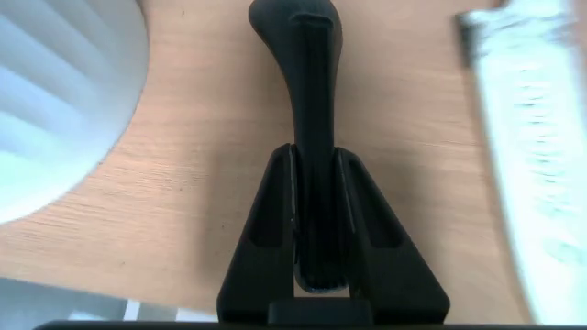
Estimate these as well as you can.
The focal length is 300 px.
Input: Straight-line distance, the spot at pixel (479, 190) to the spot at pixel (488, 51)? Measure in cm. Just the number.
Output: 7.3
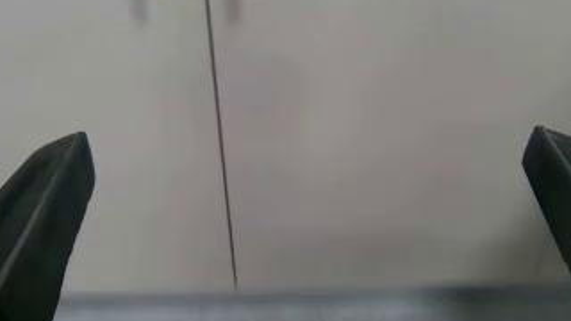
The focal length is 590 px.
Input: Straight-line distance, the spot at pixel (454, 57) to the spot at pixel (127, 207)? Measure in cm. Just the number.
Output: 34.9
